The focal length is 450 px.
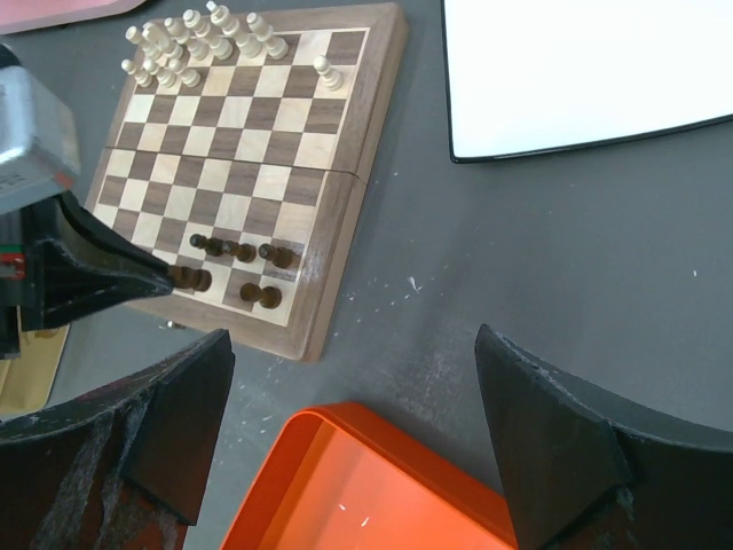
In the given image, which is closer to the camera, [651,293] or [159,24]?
[651,293]

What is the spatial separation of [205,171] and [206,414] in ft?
1.021

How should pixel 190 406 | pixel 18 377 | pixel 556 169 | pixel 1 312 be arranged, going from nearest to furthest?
1. pixel 190 406
2. pixel 1 312
3. pixel 556 169
4. pixel 18 377

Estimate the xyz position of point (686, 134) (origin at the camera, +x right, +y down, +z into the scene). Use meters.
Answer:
(0.197, -0.089, 0.273)

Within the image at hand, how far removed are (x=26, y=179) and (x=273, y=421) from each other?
0.800ft

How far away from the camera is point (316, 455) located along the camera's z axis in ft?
1.067

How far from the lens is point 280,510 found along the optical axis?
328mm

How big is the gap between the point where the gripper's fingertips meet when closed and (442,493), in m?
0.139

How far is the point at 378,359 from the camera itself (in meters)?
0.323

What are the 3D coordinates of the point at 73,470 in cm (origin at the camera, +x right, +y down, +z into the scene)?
(-4.4, 2.9, 6.6)

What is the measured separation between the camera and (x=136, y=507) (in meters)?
0.085

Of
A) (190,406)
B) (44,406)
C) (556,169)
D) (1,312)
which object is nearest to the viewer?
(190,406)

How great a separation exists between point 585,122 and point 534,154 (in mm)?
36

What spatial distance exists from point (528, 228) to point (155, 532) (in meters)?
0.271

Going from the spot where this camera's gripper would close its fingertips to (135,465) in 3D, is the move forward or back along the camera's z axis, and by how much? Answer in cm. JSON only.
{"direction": "back", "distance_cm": 6.5}

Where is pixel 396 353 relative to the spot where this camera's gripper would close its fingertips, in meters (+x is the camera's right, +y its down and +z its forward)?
(0.025, 0.033, 0.170)

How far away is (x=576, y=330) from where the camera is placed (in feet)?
0.908

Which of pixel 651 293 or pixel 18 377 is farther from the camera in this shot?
pixel 18 377

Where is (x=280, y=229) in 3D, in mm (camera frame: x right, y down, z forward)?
(-67, -38, 347)

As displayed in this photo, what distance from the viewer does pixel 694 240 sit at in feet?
0.856

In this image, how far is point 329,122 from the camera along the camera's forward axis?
348mm

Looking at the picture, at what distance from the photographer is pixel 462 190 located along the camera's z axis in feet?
1.058

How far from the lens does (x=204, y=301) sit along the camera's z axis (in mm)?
363

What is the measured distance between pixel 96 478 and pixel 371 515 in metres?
0.267

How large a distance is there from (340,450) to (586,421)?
0.266 metres

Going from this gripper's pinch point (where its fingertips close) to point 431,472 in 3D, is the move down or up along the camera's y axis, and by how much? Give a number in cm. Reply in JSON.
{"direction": "down", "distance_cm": 9.2}

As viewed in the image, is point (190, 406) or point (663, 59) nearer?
point (190, 406)
